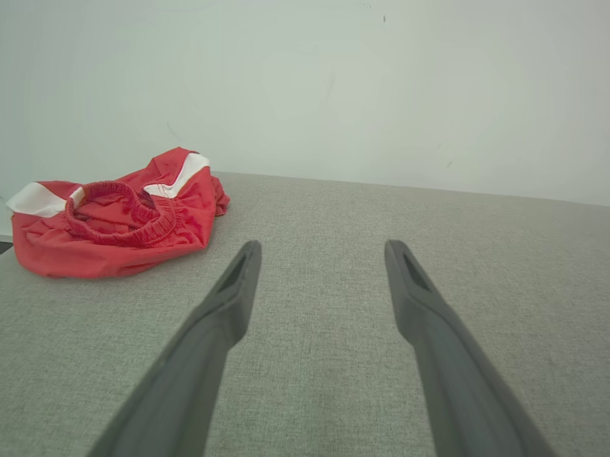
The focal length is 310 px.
Operator: Is the surface at <460, 382> or is the surface at <602, 172> the farther one from the camera?
Robot: The surface at <602, 172>
Operator: Find the distance between the surface at <425, 86> and the camera. [cm]
Robot: Approx. 57.8 cm
Operator: Which lies at the greater depth: the surface at <408, 33> or the surface at <314, 174>?
Robot: The surface at <314, 174>
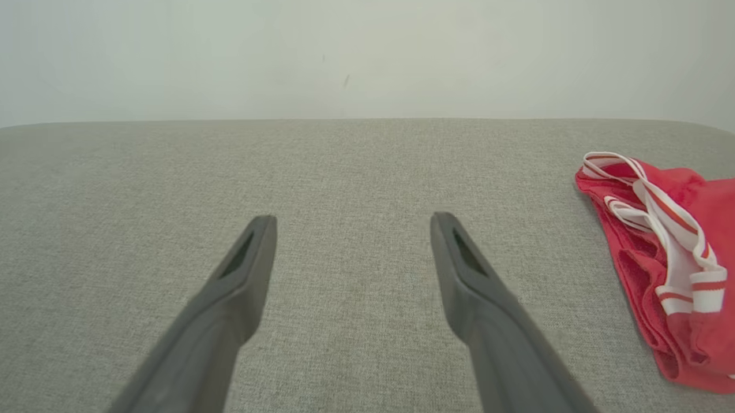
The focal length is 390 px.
Operator: Is the surface at <399, 182> or is the surface at <147, 243> the farther one from the camera?
Robot: The surface at <399, 182>
Operator: Find the distance between the surface at <722, 303> and the camera. [cm]
Robot: Approx. 16.4 cm
Operator: Which lies at the greater depth: the surface at <680, 33> or the surface at <356, 173>?
Robot: The surface at <680, 33>
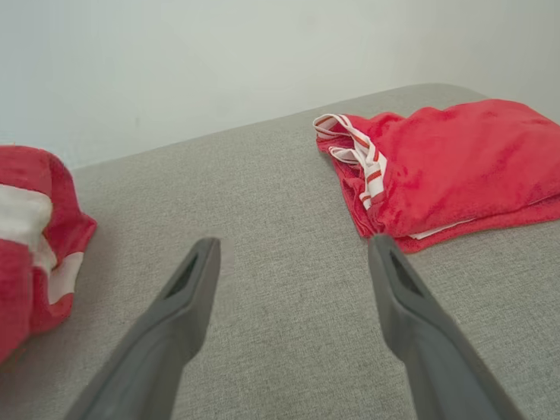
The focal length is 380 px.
Operator: Is the surface at <271, 198> or is the surface at <74, 353> the farther one from the camera?
Robot: The surface at <271, 198>
Operator: Find the distance between the surface at <351, 203> and the camera. [cm]
Robot: Approx. 27.9 cm
Operator: Which lies at the greater depth: the surface at <524, 157> or the surface at <386, 60>?
Robot: The surface at <386, 60>
